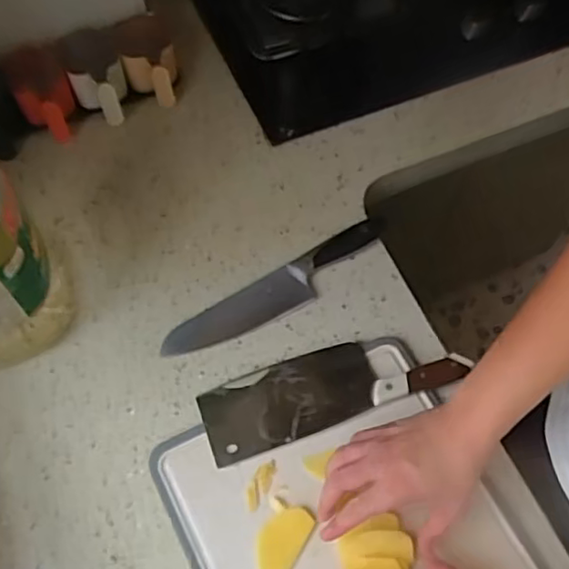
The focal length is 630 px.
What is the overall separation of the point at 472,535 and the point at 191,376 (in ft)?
1.052

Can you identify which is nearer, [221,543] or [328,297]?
[221,543]

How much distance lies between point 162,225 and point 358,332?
0.262 metres

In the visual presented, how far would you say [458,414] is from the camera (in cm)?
50.2

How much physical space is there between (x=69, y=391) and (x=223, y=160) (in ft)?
1.090

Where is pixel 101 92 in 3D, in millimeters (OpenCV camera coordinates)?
(-216, -226, 772)

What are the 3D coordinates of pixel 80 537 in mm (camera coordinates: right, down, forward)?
(-191, 237, 577)

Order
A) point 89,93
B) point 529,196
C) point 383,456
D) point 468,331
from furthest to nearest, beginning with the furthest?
point 468,331 → point 529,196 → point 89,93 → point 383,456

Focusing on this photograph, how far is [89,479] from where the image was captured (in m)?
0.605

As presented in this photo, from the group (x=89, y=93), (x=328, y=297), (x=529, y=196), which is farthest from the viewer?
(x=529, y=196)

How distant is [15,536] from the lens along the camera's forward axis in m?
0.577

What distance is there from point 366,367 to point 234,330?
0.150m

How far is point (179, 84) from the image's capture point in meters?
0.834

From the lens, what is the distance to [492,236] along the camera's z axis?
4.795ft

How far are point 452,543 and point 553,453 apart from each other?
0.428ft

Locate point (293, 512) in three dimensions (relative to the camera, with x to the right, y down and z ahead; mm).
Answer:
(8, 215, 575)

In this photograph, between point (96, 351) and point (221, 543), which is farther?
point (96, 351)

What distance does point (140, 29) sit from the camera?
813mm

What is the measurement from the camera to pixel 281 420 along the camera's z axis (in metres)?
0.617

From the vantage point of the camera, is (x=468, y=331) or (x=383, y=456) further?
(x=468, y=331)

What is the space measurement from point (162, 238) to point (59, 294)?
5.11 inches

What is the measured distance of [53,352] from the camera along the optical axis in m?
0.668

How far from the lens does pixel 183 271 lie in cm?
71.9
